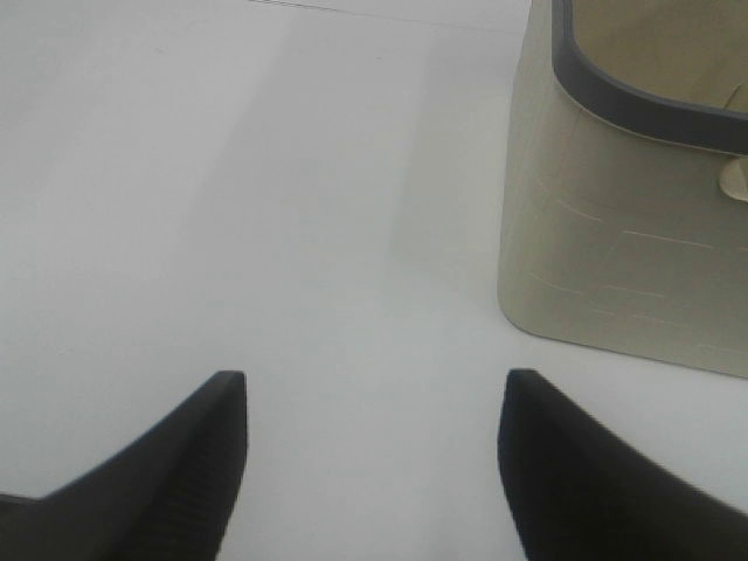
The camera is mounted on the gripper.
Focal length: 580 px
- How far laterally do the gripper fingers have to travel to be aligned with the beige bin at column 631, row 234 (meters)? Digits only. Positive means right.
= 0.136
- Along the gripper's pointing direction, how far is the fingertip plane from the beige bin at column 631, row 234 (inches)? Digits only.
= 7.2
